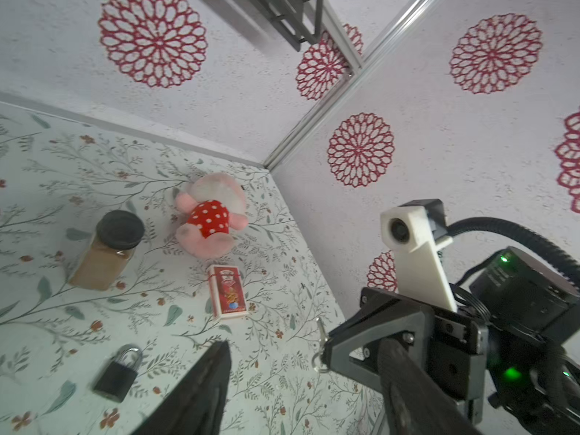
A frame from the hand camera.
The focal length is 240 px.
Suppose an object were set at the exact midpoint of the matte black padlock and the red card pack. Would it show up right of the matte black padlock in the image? Yes.
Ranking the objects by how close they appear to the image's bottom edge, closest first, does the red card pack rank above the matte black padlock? No.
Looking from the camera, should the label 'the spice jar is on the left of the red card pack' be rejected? No.
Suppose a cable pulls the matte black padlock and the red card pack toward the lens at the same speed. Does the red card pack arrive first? No.
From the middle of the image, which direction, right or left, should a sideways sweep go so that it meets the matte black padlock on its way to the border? Left.
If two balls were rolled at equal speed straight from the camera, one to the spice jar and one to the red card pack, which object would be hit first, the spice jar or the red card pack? The spice jar.
